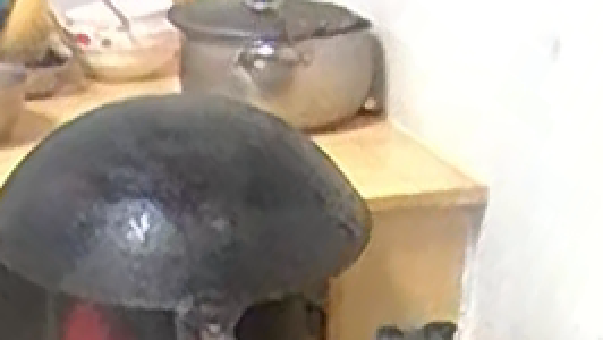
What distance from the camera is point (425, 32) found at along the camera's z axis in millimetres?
1354

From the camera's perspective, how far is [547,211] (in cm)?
118.7

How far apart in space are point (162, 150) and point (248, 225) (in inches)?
4.16

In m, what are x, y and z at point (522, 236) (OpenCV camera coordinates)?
(0.199, 0.061, 1.223)

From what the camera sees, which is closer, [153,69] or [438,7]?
[438,7]

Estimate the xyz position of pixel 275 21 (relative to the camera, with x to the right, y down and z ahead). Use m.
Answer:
(-0.026, -0.149, 1.356)

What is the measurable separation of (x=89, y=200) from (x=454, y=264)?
38.7 cm

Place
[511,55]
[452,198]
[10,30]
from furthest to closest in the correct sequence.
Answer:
[10,30]
[452,198]
[511,55]

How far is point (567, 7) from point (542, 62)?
7.9 centimetres

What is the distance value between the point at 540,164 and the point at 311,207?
0.701ft

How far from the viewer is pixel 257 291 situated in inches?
43.20

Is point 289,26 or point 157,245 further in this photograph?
point 289,26

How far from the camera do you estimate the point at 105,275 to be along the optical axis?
1.082m

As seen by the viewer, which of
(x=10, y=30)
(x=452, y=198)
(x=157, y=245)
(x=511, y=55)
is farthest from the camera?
(x=10, y=30)

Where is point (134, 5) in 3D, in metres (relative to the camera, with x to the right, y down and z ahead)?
(-0.229, -0.226, 1.843)

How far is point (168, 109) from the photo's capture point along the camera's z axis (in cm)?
121.6

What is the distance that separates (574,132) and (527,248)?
0.442 ft

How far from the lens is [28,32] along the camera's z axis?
63.31 inches

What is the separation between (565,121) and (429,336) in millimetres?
297

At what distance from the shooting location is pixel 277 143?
117.2 centimetres

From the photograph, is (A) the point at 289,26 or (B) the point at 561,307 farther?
(A) the point at 289,26

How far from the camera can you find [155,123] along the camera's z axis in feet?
3.908

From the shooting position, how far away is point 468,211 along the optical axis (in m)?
1.292
